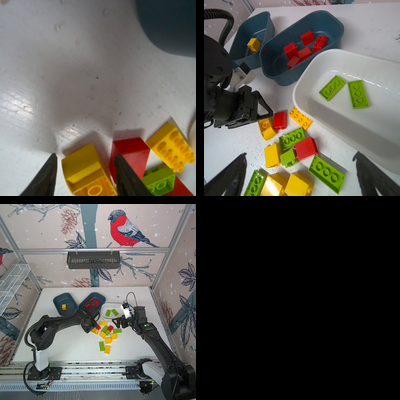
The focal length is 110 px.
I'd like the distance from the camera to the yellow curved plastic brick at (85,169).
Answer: 9.1 cm.
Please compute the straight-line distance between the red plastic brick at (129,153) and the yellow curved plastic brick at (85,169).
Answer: About 4.1 cm, straight-line.
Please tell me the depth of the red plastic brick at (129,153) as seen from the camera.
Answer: Roughly 10.4 cm.
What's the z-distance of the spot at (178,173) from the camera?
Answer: It's roughly 17.5 cm from the lens.
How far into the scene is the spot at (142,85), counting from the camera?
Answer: 10.0 cm, roughly.
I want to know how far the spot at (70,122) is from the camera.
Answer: Close to 9.2 cm.
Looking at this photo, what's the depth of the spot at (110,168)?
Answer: The camera is 12.4 cm from the spot at (110,168).
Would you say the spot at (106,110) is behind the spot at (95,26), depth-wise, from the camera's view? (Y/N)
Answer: Y.
